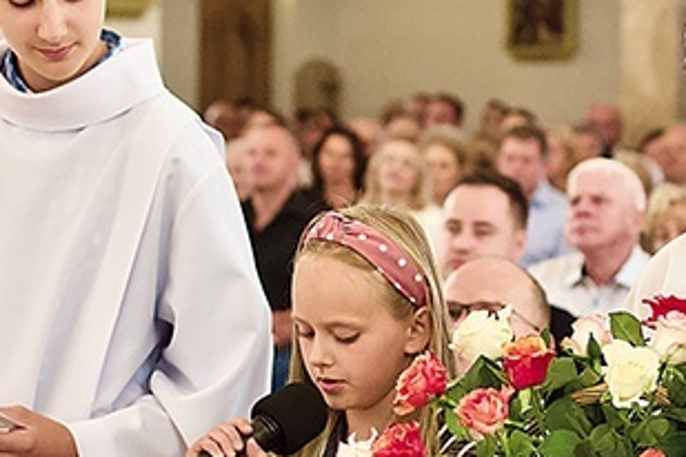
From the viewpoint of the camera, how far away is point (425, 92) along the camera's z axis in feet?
77.8

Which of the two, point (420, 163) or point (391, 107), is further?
point (391, 107)

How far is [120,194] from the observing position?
3562 mm

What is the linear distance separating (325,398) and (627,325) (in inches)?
24.5

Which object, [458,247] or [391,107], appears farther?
[391,107]

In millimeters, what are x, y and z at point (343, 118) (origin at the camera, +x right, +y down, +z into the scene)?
(0, -1087, 23949)

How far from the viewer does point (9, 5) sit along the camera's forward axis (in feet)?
11.4

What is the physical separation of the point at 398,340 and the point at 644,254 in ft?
19.6

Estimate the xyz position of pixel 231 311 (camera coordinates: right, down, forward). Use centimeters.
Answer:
(-16, 12, 353)

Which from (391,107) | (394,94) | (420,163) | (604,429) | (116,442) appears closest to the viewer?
(604,429)

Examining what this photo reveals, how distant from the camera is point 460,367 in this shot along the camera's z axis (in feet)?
16.3

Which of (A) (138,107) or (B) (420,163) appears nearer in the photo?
(A) (138,107)

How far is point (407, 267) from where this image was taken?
10.9 feet

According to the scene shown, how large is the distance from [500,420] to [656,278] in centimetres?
64

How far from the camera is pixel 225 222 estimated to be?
3.57 meters

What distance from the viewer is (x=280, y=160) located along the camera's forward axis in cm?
1062

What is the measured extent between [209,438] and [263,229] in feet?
24.0

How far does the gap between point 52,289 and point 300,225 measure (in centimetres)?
644

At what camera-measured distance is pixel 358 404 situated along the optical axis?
329 cm

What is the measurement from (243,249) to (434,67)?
20114mm

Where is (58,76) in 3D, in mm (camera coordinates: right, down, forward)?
(-419, -224, 3573)

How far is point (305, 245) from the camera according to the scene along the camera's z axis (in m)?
3.39

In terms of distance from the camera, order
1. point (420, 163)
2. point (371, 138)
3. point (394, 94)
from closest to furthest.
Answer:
point (420, 163)
point (371, 138)
point (394, 94)
